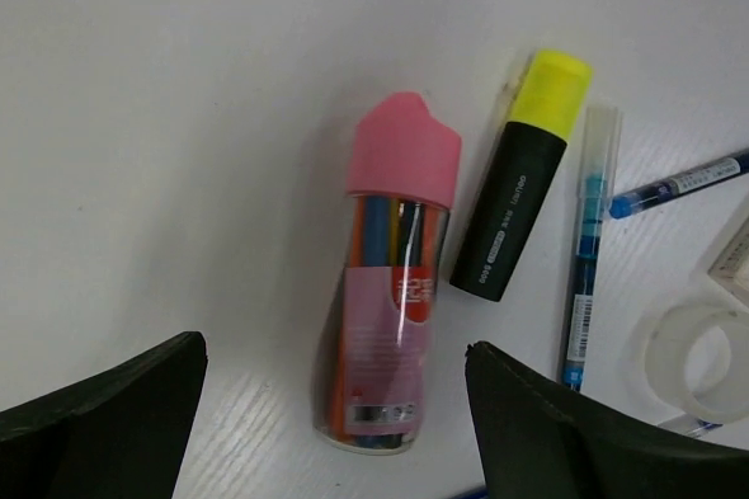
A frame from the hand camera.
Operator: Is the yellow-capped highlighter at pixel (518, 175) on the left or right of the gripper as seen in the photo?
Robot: Right
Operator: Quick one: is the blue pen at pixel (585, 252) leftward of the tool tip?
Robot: No
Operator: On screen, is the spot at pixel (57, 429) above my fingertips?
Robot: No
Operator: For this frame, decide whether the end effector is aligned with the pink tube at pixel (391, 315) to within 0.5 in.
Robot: No
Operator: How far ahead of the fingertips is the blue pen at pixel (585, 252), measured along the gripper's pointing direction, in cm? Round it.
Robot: ~7 cm
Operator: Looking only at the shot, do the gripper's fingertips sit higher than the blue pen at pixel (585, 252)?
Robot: No
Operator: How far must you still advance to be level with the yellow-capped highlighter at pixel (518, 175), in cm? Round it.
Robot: ~9 cm
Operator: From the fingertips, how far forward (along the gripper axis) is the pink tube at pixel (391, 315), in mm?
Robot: ~26 mm
